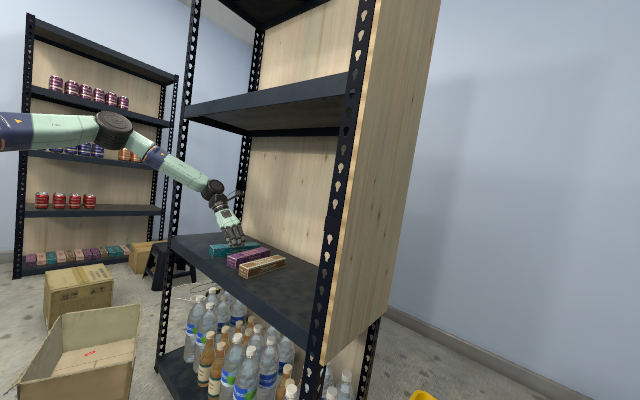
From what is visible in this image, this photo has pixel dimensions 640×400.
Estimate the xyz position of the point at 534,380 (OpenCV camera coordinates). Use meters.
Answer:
(1.240, 1.044, 1.334)

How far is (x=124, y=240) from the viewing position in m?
2.399

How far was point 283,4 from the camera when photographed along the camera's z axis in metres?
1.083

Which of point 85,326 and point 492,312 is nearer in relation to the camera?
point 85,326

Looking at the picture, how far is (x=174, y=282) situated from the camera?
1.940 metres

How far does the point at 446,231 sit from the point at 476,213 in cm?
22.3

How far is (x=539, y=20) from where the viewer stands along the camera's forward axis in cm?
138.3

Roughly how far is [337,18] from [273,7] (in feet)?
1.245

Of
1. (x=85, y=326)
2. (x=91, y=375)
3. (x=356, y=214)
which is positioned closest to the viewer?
(x=356, y=214)

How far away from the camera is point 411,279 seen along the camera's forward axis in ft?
5.861

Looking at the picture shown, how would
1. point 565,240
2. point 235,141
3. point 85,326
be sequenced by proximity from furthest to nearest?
point 235,141 > point 565,240 > point 85,326

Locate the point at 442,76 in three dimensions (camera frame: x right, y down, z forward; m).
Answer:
(0.902, -0.910, 1.700)

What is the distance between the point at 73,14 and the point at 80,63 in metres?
0.383

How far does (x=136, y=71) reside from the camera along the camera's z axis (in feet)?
7.299

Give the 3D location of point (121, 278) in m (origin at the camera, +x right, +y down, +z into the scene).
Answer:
(-1.617, 0.640, 1.880)

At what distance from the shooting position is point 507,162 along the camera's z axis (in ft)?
4.767

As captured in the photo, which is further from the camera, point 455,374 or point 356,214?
point 455,374

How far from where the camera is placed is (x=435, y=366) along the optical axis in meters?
1.412

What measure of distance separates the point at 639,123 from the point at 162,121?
128.90 inches

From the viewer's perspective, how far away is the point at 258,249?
0.954 meters

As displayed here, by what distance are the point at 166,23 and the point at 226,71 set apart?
0.713m

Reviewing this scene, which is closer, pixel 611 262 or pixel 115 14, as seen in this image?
pixel 611 262

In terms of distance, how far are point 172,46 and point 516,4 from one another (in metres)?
3.035
